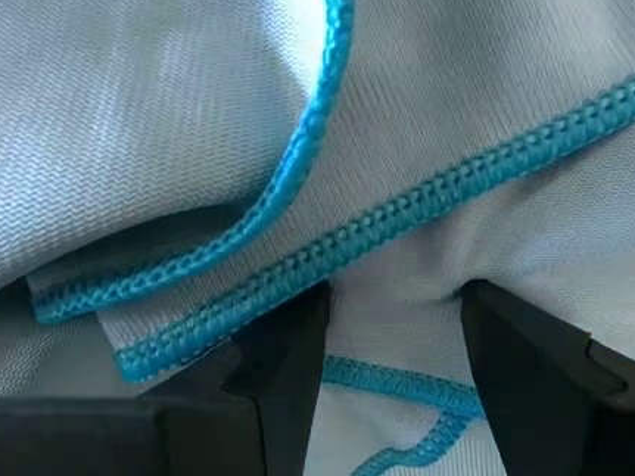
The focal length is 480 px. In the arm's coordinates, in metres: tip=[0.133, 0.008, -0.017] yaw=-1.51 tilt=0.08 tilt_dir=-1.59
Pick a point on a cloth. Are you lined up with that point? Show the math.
Cloth: at (394, 299)
Going straight down, the gripper lands at: (394, 298)
Gap right in the picture ≈ -0.003 m
Gap up in the picture ≈ 0.006 m
Picture right, in the arm's axes = (cos(yaw), sin(yaw)) = (cos(-1.51), sin(-1.51)) = (0.061, -0.998)
Picture up, in the arm's axes = (-sin(yaw), cos(yaw)) = (0.998, 0.061)
Move = gap right · picture right + gap up · picture up = -0.003 · (0.061, -0.998) + 0.006 · (0.998, 0.061) = (0.006, 0.003) m
Goal = tip + move = (0.133, 0.008) + (0.006, 0.003) = (0.139, 0.011) m
Distance to move = √(0.006² + 0.003²) = 0.007 m
Lined up (within 0.02 m)? 0.007 < 0.02, so yes
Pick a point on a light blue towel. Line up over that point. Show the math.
Light blue towel: at (389, 264)
Going straight down, the gripper lands at: (394, 298)
Gap right in the picture ≈ -0.004 m
Gap up in the picture ≈ 0.015 m
Picture right, in the arm's axes = (cos(yaw), sin(yaw)) = (cos(-1.51), sin(-1.51)) = (0.061, -0.998)
Picture up, in the arm's axes = (-sin(yaw), cos(yaw)) = (0.998, 0.061)
Move = gap right · picture right + gap up · picture up = -0.004 · (0.061, -0.998) + 0.015 · (0.998, 0.061) = (0.015, 0.005) m
Goal = tip + move = (0.133, 0.008) + (0.015, 0.005) = (0.148, 0.013) m
Distance to move = √(0.015² + 0.005²) = 0.016 m
Lined up to begin with (within 0.02 m)? 0.016 < 0.02, so yes
